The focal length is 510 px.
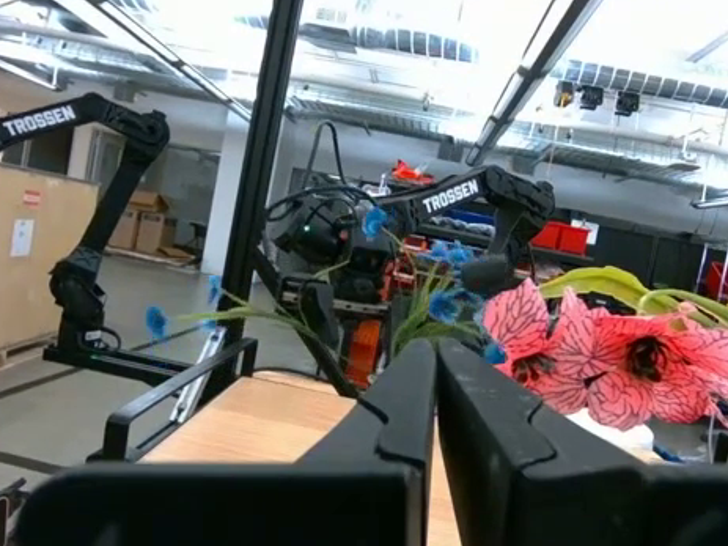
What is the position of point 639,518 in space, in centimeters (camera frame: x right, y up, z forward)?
(2.0, -1.8, 3.6)

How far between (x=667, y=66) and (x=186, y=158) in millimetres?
4189

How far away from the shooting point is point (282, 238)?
2.078 ft

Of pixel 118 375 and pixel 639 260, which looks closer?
pixel 118 375

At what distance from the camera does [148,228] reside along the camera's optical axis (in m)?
5.00

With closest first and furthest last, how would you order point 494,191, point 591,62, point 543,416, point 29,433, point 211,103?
point 543,416 < point 494,191 < point 29,433 < point 591,62 < point 211,103

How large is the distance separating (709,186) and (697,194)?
0.403ft

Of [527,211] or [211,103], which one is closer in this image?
[527,211]

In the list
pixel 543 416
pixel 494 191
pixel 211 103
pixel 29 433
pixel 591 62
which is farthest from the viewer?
pixel 211 103

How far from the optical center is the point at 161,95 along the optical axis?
16.404 feet

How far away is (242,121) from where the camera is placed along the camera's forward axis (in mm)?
4924

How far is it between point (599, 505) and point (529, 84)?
147.31 inches

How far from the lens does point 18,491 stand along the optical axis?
0.39 metres

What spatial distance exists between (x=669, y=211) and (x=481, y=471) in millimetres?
5300

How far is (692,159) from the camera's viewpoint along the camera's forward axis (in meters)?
4.40

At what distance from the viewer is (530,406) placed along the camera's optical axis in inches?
2.86

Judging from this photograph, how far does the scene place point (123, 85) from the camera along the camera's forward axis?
492.7 centimetres

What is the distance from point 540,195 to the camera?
0.76 meters

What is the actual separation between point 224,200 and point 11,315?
2414 mm

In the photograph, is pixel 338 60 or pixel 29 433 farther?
pixel 338 60

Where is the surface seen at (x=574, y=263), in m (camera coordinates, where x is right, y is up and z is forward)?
(0.955, 0.042, 2.277)

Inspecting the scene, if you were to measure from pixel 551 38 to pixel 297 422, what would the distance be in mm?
2923

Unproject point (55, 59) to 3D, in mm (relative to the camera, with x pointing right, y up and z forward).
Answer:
(-2870, 1993, 4808)
